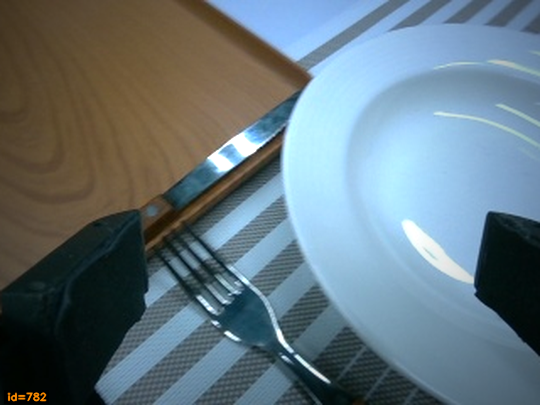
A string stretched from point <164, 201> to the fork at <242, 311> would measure 6 cm.
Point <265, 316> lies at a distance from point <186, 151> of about 10 cm.
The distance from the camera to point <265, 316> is 16 cm.
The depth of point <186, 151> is 20 cm.
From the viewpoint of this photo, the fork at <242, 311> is 16 cm away.
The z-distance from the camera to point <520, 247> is 8 cm.
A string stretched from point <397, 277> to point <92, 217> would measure 15 cm.
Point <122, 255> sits 8 cm from the camera.
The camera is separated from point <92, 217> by 18 cm.
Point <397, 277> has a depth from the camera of 15 cm.
